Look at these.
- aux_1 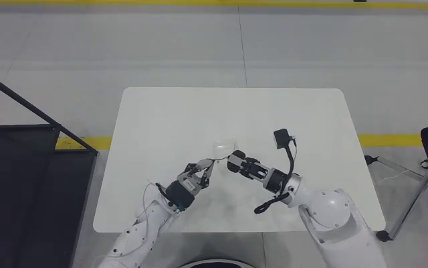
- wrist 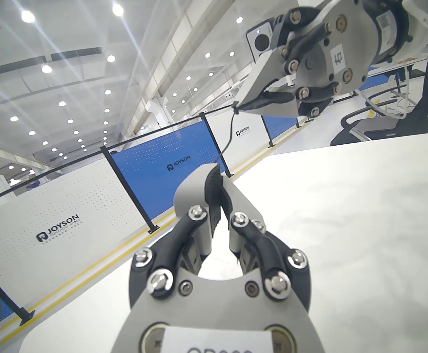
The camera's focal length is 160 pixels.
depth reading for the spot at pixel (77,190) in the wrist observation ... 1.60 meters
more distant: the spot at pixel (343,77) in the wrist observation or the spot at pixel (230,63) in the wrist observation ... the spot at pixel (230,63) in the wrist observation
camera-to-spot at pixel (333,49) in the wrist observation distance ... 0.11 meters
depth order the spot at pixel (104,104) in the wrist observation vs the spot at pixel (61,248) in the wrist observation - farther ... the spot at pixel (104,104) in the wrist observation
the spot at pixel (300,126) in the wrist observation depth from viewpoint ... 3.83 meters
